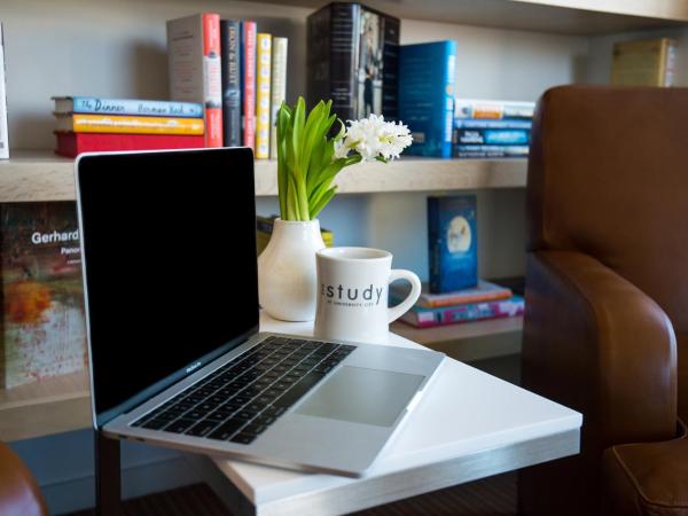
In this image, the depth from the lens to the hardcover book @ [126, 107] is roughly 1.60 m.
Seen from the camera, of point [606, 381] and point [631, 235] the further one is point [631, 235].
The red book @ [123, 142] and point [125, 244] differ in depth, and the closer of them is point [125, 244].
